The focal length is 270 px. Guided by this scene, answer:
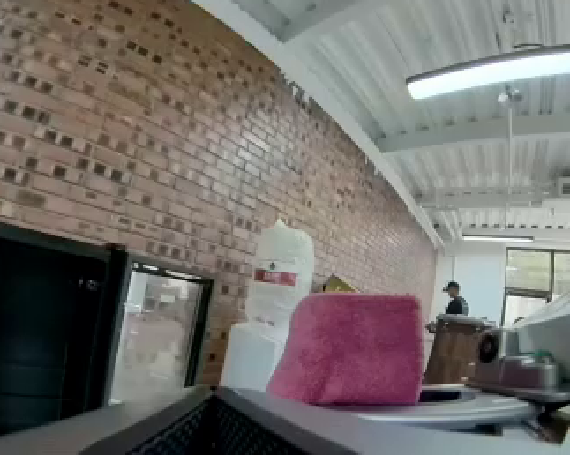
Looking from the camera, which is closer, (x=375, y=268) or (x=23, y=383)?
(x=23, y=383)

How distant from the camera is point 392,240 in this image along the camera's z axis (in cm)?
318.2

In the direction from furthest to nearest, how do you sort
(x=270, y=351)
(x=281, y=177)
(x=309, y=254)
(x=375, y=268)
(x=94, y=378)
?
(x=375, y=268) > (x=281, y=177) > (x=309, y=254) > (x=270, y=351) > (x=94, y=378)

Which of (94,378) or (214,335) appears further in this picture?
(214,335)

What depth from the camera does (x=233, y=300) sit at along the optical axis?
1.324 meters

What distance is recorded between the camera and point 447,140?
2638mm

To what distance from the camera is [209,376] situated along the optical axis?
3.867ft

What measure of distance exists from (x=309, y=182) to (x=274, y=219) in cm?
46.1

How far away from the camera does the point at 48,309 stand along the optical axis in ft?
2.030

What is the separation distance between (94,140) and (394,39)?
1.988 m

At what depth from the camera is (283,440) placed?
0.204 feet

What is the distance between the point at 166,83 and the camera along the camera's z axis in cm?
106.4

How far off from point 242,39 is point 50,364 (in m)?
1.914

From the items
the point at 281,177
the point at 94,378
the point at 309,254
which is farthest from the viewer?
the point at 281,177

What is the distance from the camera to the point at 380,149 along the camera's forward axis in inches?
115.72

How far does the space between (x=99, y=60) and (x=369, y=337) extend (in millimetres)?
1281

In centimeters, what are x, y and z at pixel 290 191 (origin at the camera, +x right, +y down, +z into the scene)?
(3.6, -23.0, 170.3)

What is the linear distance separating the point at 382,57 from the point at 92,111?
1.989 metres

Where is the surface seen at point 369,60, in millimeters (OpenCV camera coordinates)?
(690, -1269, 1915)

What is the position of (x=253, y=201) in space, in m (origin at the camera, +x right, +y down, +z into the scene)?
(-0.170, -0.142, 1.449)

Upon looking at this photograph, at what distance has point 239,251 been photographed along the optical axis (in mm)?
1360

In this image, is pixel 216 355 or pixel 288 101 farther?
pixel 288 101

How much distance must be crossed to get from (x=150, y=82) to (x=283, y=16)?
48.37 inches
